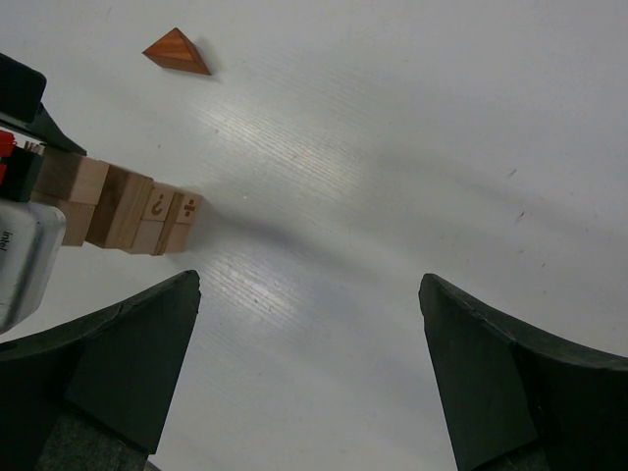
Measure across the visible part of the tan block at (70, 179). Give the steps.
True size ≈ 2.9 cm
Edges: (65, 199), (77, 154)
Size in the image = sqrt((77 - 65)^2 + (199 - 154)^2) = 47 px
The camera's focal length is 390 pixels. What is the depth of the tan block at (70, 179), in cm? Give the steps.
Distance = focal length * true size / size in the image = 390 * 2.9 / 47 = 24.1 cm
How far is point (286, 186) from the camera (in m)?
0.357
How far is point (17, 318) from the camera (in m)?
0.115
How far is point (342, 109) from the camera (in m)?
0.349
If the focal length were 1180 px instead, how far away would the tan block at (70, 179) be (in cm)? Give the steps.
Distance = focal length * true size / size in the image = 1180 * 2.9 / 47 = 72.8 cm
